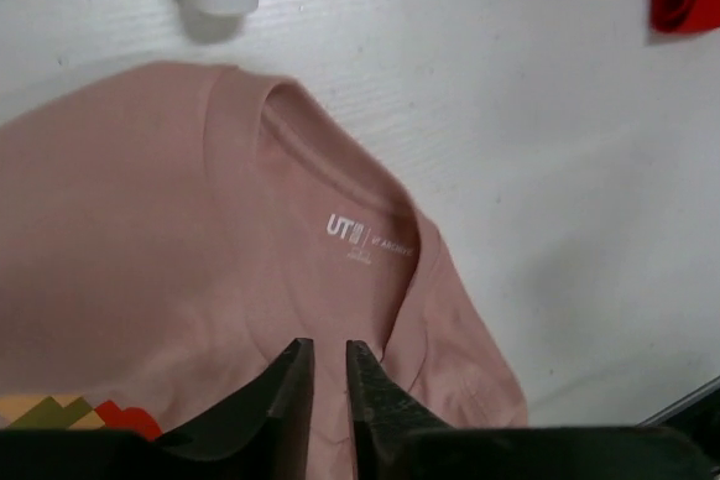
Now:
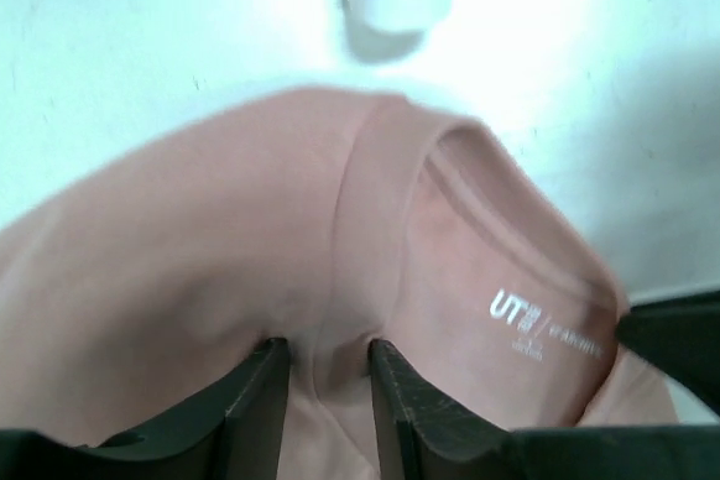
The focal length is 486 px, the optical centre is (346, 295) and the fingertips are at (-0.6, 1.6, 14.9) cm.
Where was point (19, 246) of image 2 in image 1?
out of view
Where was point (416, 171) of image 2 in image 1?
[256, 128]
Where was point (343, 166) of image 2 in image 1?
[203, 130]
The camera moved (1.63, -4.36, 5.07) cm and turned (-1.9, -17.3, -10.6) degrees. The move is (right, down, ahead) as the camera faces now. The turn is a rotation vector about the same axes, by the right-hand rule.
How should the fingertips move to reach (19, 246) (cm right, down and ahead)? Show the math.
Match in image 1: out of view, so can't triangulate
Depth by eye ≈ 15.4 cm
Right of the camera = (x - centre x) · depth / focal length = (19 - 346) · 15.4 / 486 = -10.4 cm
Down from the camera = (y - centre y) · depth / focal length = (246 - 295) · 15.4 / 486 = -1.6 cm
From the fingertips = (right, down, depth) - fingertips = (-10.4, -1.6, 15.4) - (-0.6, 1.6, 14.9) = (-9.8, -3.2, 0.5) cm
If I closed now, would that point be between the fingertips? no
